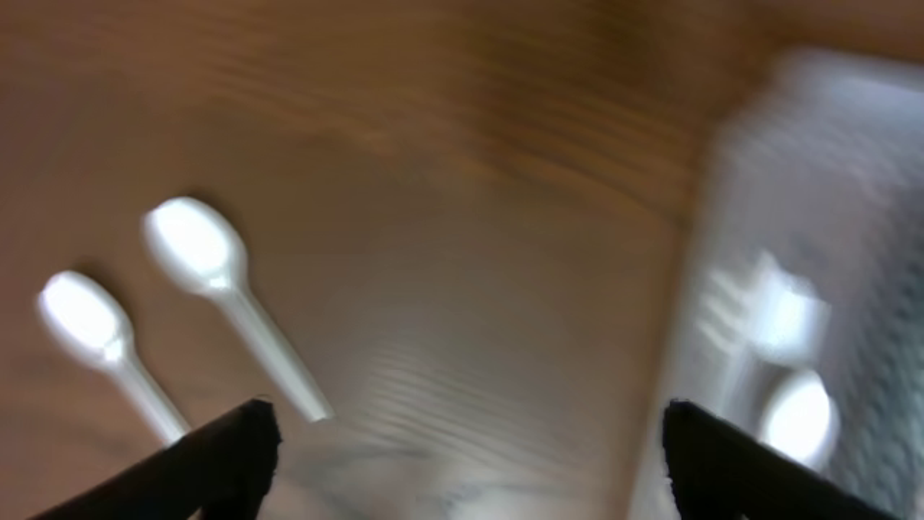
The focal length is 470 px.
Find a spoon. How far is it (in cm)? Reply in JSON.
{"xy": [81, 312], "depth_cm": 30.2}
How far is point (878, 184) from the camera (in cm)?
28.0
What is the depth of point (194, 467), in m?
0.07
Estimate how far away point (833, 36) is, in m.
0.28
